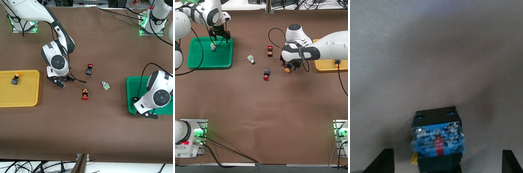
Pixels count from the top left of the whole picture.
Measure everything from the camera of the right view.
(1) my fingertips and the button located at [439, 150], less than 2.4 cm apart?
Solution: no
